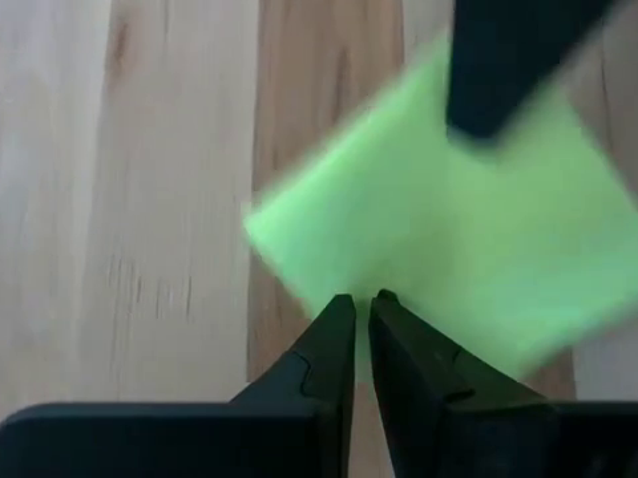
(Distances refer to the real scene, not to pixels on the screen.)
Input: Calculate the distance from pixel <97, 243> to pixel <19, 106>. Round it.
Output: roughly 2 in
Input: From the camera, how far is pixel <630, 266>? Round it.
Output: roughly 5 in
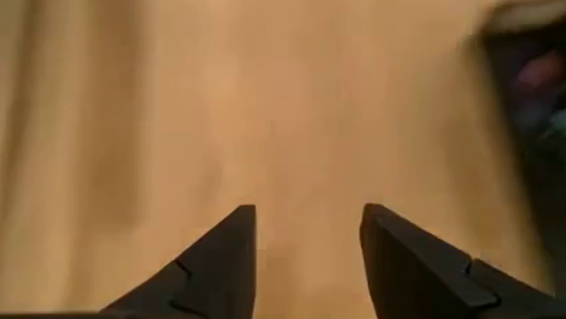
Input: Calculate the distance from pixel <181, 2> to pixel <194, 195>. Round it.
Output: roughly 5 in
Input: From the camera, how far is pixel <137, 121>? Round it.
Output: roughly 11 in
